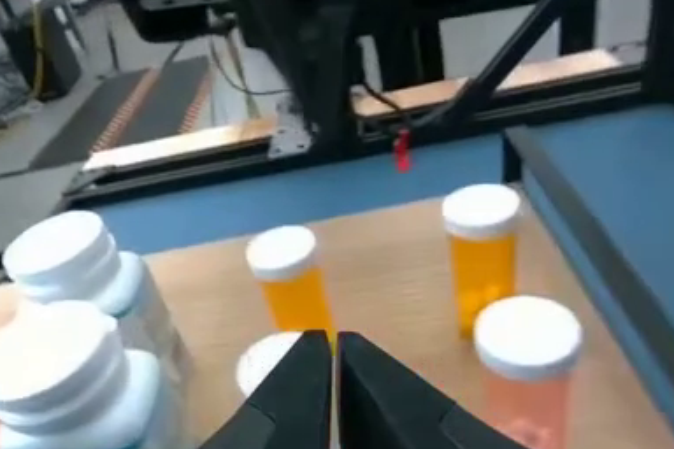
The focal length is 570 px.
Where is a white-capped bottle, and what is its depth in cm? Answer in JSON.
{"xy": [78, 393], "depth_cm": 16.4}
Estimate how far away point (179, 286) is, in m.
0.311
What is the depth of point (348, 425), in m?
0.088
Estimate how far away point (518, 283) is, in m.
0.248
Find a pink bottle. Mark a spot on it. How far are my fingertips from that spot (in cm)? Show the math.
Where the fingertips would meet: at (333, 355), depth ≈ 11.0 cm
Pink bottle: at (527, 328), depth ≈ 15.4 cm
Forward = object depth - fingertip depth = 15.4 - 11.0 = 4.4 cm
Right of the fingertips ≈ 5.7 cm
Down from the fingertips ≈ 0.1 cm
Distance = √(forward² + right² + down²) = √(4.4² + 5.7² + 0.1²) = 7.2 cm
